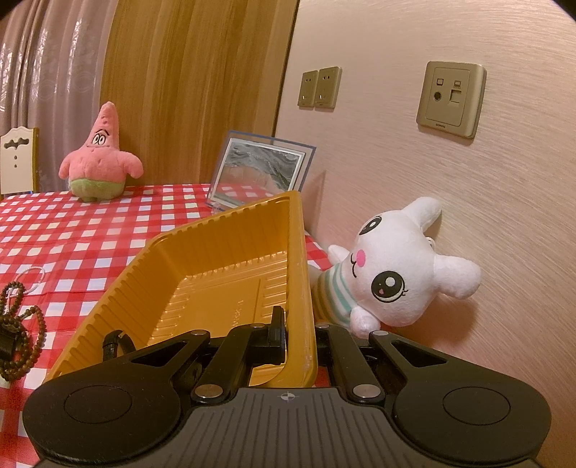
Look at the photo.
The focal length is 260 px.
Input: Judging from the image, how far is the surface at (378, 210) from the surface at (172, 199) in centimetres? A rough figure will do. Answer in a sentence.
Output: The distance is about 47 cm.
Input: Quick check: how far is the surface at (147, 105) from the surface at (154, 105) in centimetres? A rough figure will do. Tell me briefly.
Output: Around 2 cm, point to point.
Input: how far apart the surface at (364, 402) and the surface at (442, 207)
Measure in centimetres. A rough figure will do. Tell me briefly.
Output: Looks like 27 cm.
Input: Does the surface at (172, 199) appear deeper in the image than the surface at (378, 210)?
Output: Yep.
Input: So how far away from us is the surface at (147, 105) in this picture in centimetres? A rough figure will do. Answer in a sentence.
Output: It's about 56 cm away.
